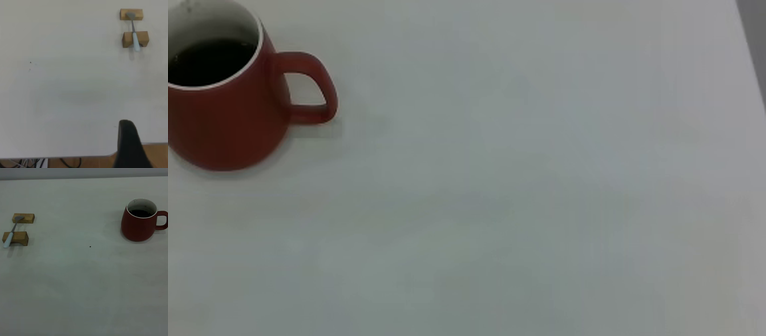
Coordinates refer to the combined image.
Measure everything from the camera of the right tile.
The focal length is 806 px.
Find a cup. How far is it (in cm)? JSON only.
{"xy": [219, 103], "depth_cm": 52.5}
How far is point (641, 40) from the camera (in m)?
0.647
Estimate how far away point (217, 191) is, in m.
0.578
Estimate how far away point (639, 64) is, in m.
0.635
